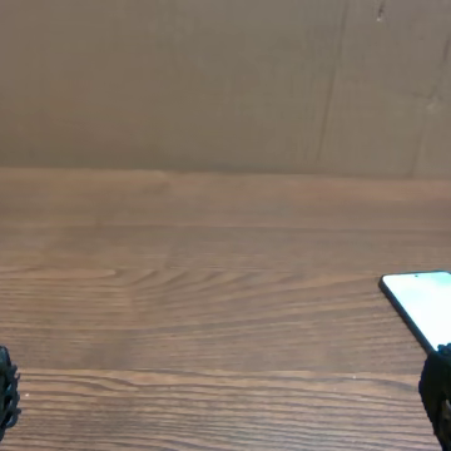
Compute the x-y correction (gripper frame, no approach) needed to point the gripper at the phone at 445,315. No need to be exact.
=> Right 20 cm / down 15 cm.
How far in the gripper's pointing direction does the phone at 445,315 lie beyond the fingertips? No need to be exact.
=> 20 cm.
